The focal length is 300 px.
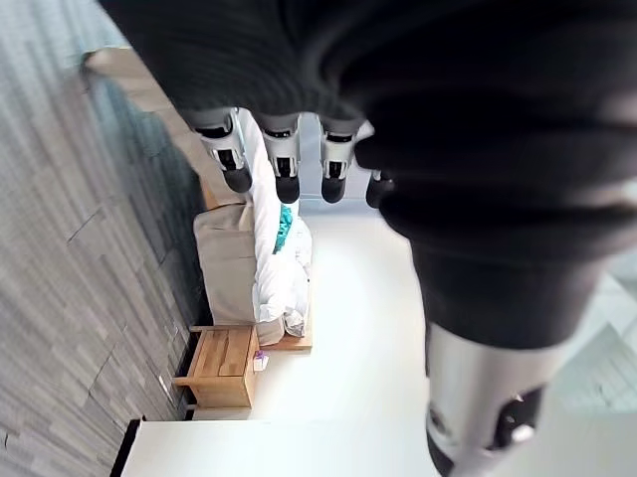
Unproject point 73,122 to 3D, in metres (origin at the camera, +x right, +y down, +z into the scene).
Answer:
(-0.830, -0.413, 0.983)

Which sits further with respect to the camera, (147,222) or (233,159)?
(147,222)

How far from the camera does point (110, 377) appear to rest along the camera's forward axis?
120.8cm

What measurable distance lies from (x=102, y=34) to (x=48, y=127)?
1.603ft

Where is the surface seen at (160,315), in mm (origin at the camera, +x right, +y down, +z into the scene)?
(-877, 362, 1598)

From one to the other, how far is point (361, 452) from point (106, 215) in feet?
4.620

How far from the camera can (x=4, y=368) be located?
0.762 meters

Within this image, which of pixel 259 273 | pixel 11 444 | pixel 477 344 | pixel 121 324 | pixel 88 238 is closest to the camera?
pixel 477 344

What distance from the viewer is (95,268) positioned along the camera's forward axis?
1100 millimetres

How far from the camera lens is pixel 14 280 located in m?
0.791

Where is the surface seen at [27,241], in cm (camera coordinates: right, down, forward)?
(-82.9, -1.6, 82.8)

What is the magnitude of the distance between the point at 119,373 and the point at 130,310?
0.260m

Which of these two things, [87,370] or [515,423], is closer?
[515,423]

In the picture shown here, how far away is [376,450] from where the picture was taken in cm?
125.9

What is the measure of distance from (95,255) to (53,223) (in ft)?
0.698

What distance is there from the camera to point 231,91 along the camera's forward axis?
3.34 inches

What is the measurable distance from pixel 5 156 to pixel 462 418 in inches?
44.21

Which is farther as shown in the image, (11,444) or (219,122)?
(11,444)

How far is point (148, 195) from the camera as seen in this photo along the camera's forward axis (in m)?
1.457

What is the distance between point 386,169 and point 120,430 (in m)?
1.702

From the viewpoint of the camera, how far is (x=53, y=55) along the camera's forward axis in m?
0.888

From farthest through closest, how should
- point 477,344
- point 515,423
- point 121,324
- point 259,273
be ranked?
1. point 259,273
2. point 121,324
3. point 515,423
4. point 477,344

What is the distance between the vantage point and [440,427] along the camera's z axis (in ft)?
0.390
